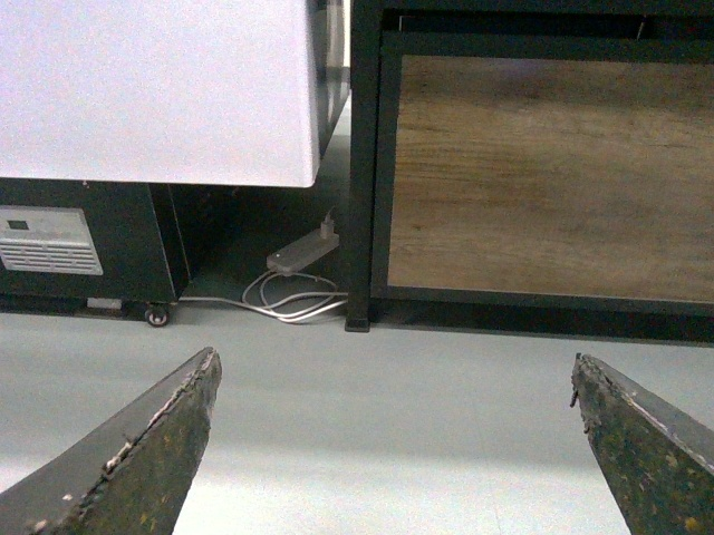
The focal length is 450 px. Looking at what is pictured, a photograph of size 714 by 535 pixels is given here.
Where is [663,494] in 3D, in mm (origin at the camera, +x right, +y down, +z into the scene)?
(52, 37, 74)

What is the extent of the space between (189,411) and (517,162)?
0.72 m

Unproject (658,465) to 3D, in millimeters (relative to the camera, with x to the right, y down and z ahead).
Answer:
(51, 33, 75)

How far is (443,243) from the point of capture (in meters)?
0.79

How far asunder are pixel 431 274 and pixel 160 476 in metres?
0.78

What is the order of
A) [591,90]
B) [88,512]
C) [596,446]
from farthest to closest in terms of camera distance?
[591,90] → [596,446] → [88,512]

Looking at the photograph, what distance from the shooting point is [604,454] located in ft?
0.29

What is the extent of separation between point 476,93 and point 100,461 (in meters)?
0.70

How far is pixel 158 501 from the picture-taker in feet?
0.25

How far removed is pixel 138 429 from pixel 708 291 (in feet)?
3.33

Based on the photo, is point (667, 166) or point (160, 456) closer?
point (160, 456)

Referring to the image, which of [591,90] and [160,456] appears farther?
[591,90]

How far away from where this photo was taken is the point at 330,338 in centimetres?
88.4

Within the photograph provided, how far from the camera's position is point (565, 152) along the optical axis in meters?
0.70

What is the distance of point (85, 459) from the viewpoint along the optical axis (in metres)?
0.07

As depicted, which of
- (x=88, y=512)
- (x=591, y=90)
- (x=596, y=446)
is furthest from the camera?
(x=591, y=90)

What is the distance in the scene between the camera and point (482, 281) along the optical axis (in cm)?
83.1

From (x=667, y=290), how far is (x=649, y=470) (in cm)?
91.2

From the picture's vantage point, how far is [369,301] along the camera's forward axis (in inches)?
34.43

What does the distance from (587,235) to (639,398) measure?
2.553ft

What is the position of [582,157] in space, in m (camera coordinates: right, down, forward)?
(0.359, -0.183, 0.701)

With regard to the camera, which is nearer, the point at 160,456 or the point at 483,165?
the point at 160,456

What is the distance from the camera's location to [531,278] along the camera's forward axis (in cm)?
82.0
